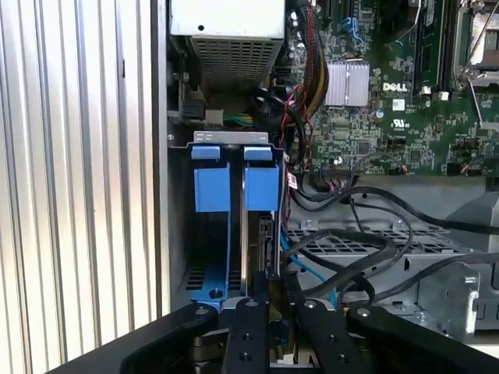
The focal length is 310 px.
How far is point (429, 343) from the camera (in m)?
0.085
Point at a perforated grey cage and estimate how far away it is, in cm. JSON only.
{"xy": [236, 37], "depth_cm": 16.8}
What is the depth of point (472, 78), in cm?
31.7
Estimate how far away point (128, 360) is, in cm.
8.1
